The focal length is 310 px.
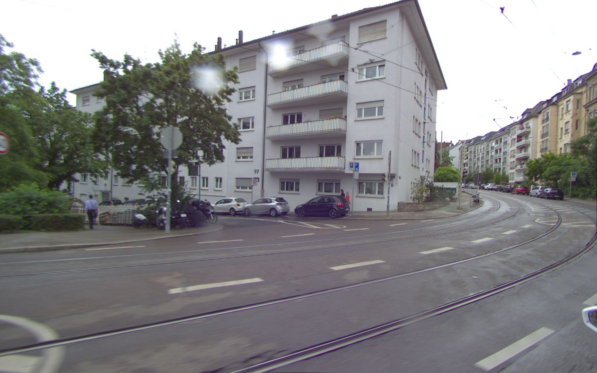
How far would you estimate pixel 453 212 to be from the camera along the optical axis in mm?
20626

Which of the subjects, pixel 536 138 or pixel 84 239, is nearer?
pixel 84 239

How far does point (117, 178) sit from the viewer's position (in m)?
40.9

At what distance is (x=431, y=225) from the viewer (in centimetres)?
1390

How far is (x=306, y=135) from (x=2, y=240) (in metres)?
20.9

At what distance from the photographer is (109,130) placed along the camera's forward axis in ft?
53.3

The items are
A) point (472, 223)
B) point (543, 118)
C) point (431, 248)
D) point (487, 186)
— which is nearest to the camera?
point (431, 248)

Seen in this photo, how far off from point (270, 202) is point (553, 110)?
63195 mm

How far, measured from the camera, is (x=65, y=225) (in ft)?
37.7

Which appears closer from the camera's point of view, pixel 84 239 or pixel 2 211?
pixel 84 239

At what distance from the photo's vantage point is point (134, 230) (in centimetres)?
1101

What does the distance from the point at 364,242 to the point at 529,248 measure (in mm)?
4419

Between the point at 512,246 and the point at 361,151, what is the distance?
15.2m

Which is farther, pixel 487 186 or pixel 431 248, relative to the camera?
pixel 487 186

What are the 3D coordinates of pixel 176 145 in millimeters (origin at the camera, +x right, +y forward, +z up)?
(-6286, 15424, 2109)

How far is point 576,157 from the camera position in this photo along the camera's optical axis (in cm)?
4375

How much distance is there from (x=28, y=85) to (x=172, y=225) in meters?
17.8

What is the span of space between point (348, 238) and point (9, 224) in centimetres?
1136

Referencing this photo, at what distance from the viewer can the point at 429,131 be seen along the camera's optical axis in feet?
115

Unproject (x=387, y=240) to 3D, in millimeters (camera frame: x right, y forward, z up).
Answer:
(2719, 9589, -1542)

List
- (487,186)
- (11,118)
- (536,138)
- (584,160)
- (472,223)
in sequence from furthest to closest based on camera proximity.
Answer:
1. (487,186)
2. (536,138)
3. (584,160)
4. (11,118)
5. (472,223)

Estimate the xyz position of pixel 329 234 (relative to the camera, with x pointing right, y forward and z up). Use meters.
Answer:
(1.00, 10.86, -1.57)

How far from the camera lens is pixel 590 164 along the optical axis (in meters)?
35.3
